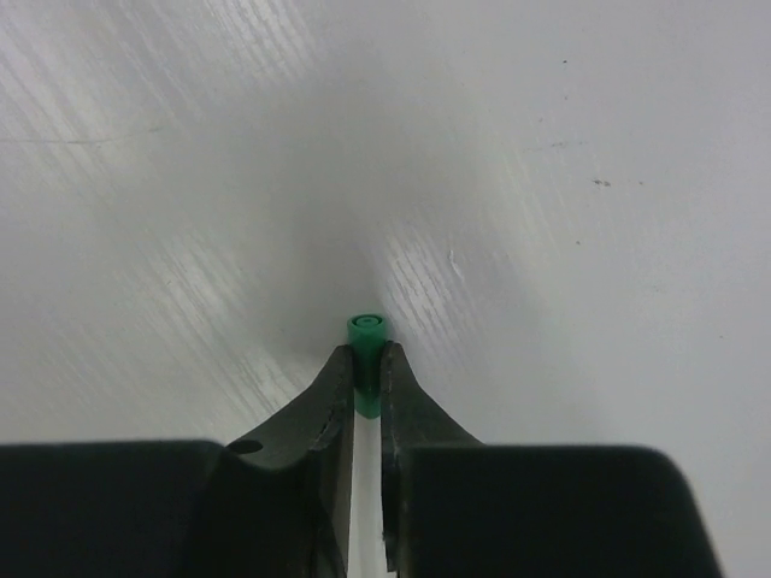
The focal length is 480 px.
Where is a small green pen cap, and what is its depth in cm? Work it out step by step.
Position in the image: (368, 330)
Endpoints: (366, 314), (366, 417)
Apparent size = 417 - 314 = 103 px
Real size: about 3.1 cm
Distance = focal length * real size / apparent size = 480 * 3.1 / 103 = 14.4 cm
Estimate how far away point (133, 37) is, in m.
0.113
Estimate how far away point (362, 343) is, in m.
0.137
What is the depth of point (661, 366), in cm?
16.8
